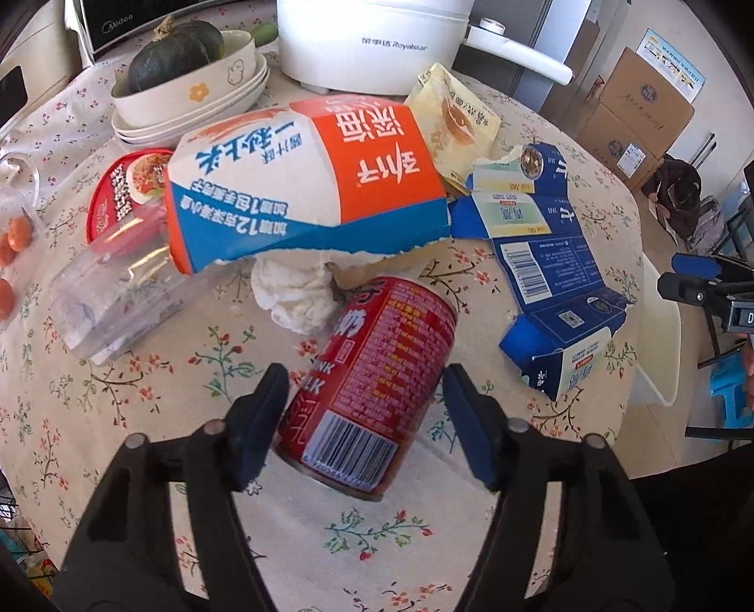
the crumpled tissue camera range (centimetres) ... 13.1
true width of the red can (centimetres) ... 4.6
depth to the red can (centimetres) ... 9.5
